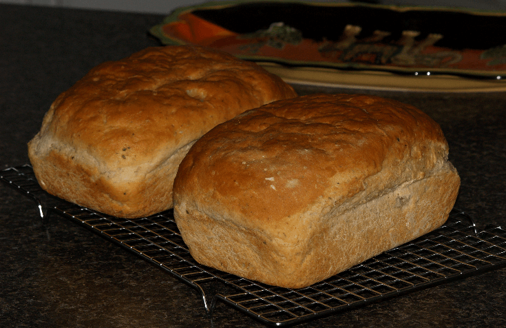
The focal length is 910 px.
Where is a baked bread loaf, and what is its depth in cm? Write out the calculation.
Location: (312, 187)
Opposite edges: (175, 214), (446, 160)
Apparent size = sqrt((446 - 175)**2 + (214 - 160)**2) = 276 px
Physical size ~ 20.5 cm
Distance from the camera = focal length * physical size / apparent size = 910 * 20.5 / 276 = 67.6 cm
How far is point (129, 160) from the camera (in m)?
0.738
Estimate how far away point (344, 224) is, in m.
0.679
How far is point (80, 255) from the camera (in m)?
0.737
